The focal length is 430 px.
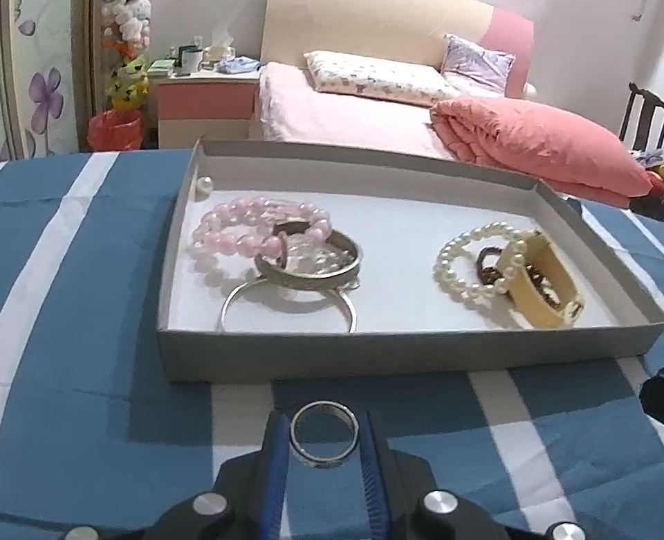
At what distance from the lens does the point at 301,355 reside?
0.18m

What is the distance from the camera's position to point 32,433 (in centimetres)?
14.4

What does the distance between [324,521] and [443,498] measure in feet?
0.29

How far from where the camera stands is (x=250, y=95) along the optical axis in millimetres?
1768

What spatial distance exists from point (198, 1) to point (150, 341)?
2133mm

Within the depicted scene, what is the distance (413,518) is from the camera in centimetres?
7.2

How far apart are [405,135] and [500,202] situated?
3.695ft

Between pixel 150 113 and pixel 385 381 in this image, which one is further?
pixel 150 113

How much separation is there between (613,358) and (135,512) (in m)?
0.30

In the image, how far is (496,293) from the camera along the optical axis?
27.7cm

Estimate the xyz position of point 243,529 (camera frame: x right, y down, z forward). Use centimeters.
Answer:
(-1.7, 4.9, 6.9)

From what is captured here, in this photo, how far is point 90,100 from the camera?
6.016 ft

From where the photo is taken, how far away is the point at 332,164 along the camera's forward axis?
0.35m

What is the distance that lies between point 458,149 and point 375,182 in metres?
1.15

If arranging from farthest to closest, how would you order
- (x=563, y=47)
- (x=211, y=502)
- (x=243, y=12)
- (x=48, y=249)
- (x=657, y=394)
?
(x=563, y=47) > (x=243, y=12) > (x=48, y=249) > (x=657, y=394) > (x=211, y=502)

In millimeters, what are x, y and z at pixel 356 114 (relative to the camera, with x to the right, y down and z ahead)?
(91, -579, 1509)

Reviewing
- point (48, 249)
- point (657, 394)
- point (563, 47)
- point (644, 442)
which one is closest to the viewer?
point (657, 394)

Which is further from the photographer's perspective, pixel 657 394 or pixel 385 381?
pixel 385 381

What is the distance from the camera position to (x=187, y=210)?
26.7cm

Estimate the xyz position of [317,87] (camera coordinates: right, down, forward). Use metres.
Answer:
(-0.057, -0.771, 1.680)

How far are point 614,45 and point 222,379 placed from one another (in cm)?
322.3

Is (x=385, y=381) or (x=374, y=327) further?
(x=374, y=327)

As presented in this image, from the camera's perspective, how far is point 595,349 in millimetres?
229
